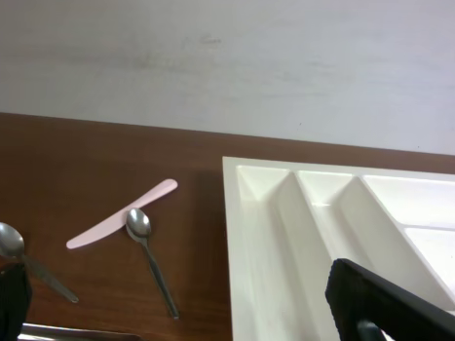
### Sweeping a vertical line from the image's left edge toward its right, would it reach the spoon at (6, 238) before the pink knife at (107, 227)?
Yes

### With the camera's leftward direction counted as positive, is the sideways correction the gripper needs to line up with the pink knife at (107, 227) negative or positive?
Positive

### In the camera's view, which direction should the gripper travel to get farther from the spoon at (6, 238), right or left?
Right

